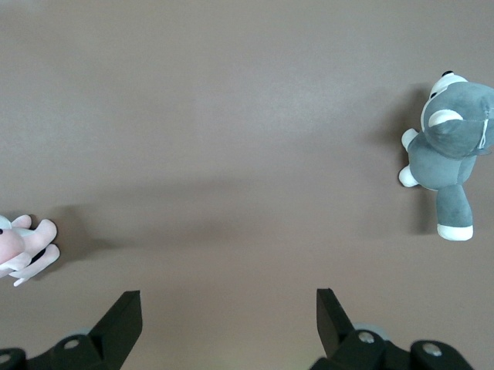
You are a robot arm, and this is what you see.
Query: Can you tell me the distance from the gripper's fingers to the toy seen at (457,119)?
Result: 43.5 centimetres
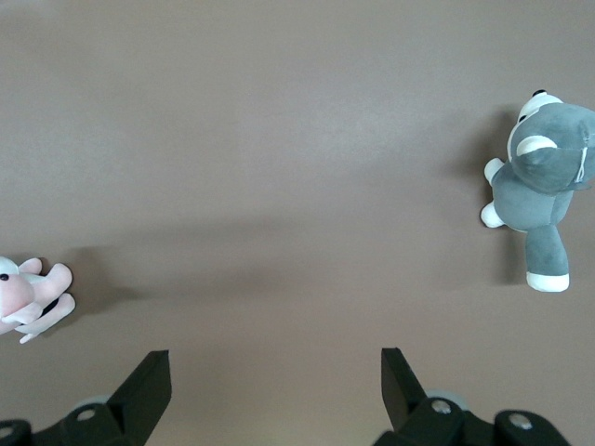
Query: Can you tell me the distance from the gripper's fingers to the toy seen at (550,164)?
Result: 44.2 centimetres
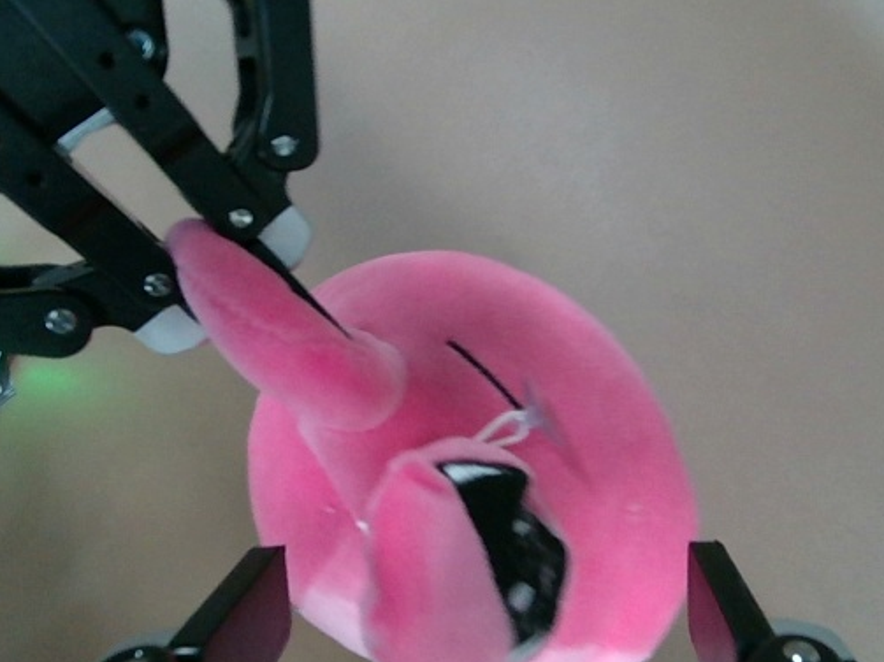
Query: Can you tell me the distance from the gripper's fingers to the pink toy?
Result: 1.6 centimetres
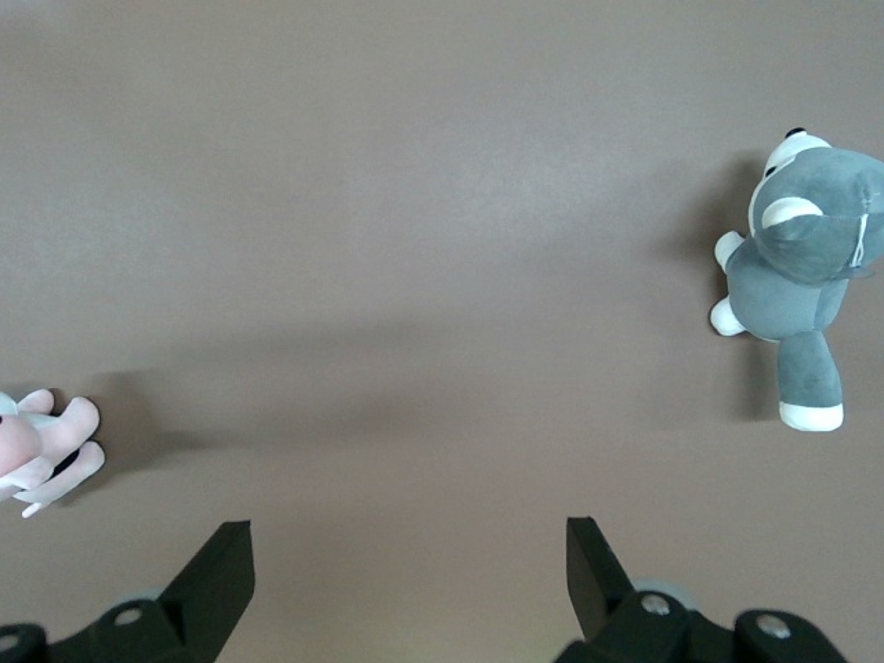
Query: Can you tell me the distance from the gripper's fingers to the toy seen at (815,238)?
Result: 43.3 centimetres
